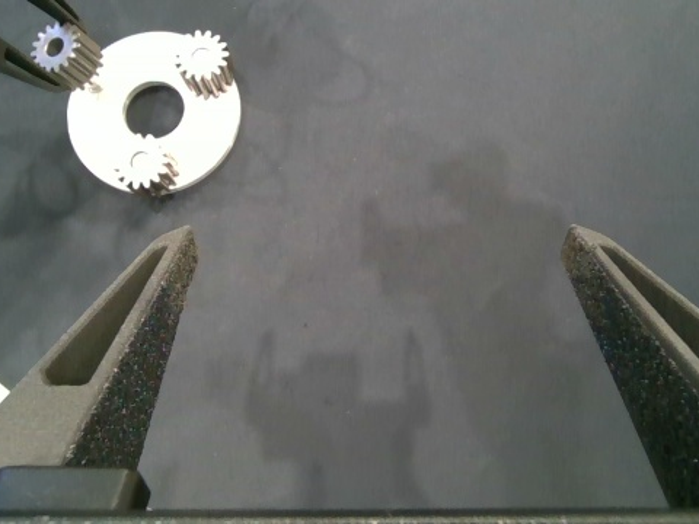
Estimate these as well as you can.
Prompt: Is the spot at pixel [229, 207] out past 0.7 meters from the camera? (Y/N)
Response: N

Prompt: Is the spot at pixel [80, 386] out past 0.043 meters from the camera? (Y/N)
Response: Y

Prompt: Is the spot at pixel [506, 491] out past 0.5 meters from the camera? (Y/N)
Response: N

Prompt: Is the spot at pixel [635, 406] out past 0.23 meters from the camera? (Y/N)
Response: N

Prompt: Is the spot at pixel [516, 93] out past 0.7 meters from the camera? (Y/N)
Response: N

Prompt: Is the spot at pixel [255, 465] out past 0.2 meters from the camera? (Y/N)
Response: Y

